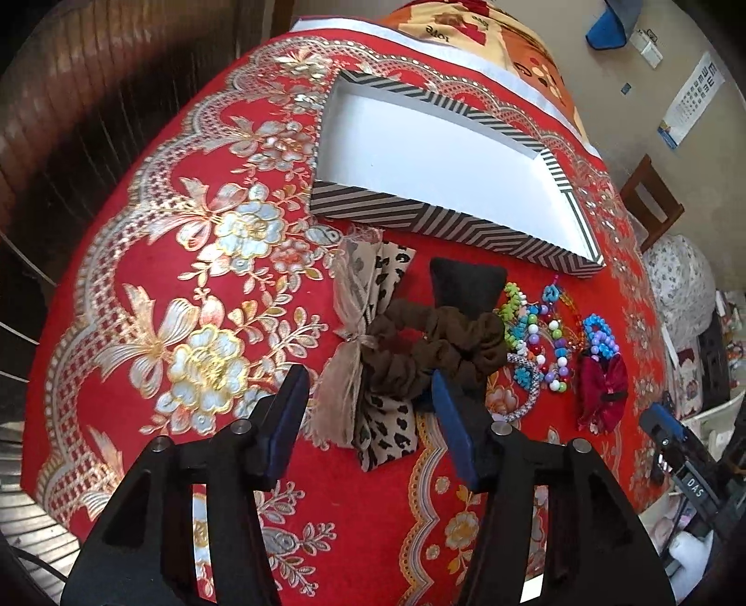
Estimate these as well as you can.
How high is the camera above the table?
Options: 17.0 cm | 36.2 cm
17.0 cm
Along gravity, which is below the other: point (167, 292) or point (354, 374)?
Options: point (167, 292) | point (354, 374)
point (167, 292)
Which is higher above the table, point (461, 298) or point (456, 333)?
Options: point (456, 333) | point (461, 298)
point (456, 333)
